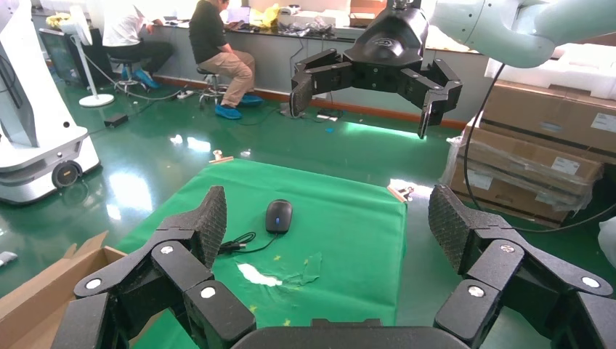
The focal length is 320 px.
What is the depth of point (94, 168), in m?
2.449
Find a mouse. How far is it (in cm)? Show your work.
Pixel: (279, 216)
Opposite edges: (266, 215), (291, 218)
Size in the image = √((291 - 266)² + (218 - 215)²) = 25 px
True size ≈ 5.9 cm
Depth = focal length · true size / size in the image = 320 · 5.9 / 25 = 75.5 cm
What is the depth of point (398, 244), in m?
0.708
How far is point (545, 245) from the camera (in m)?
1.736
